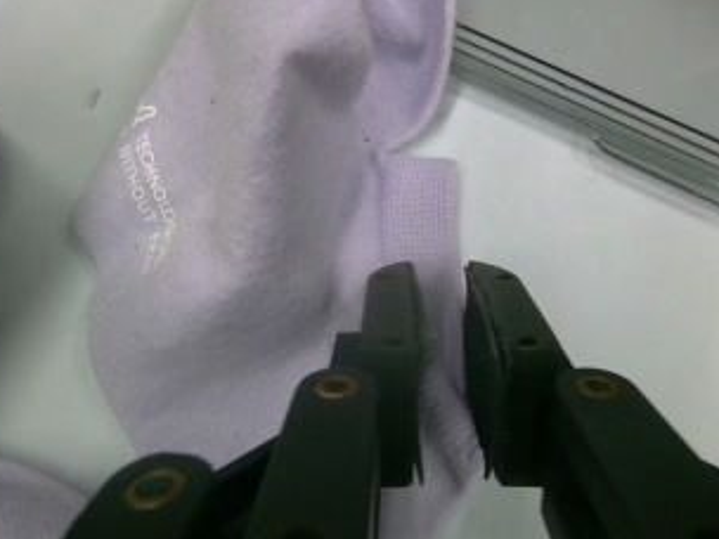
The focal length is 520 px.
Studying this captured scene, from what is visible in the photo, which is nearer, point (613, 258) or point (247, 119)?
point (247, 119)

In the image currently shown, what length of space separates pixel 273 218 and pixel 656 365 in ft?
0.304

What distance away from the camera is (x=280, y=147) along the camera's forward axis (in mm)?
91

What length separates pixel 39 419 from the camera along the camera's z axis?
10.5 centimetres

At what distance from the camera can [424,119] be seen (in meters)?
0.123

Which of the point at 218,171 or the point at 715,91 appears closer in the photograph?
the point at 218,171

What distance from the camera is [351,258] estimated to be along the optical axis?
101 millimetres

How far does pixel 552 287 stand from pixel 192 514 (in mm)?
92

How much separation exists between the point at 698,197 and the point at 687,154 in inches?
0.44

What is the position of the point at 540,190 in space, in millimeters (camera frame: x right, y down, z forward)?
(45, -19, 124)

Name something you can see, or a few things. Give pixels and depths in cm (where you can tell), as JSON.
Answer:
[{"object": "clear tray", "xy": [658, 121]}, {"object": "lilac sock", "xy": [242, 263], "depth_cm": 9.5}]

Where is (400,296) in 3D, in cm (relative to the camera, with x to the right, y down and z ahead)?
(0.7, 0.5, 8.7)

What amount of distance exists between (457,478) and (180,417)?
51 mm

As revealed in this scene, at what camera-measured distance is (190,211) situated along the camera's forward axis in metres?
0.095

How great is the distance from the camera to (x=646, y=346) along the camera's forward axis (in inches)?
4.55

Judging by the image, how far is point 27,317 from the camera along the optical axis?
0.359 feet

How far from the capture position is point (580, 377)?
0.067 metres

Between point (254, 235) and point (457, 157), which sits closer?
point (254, 235)
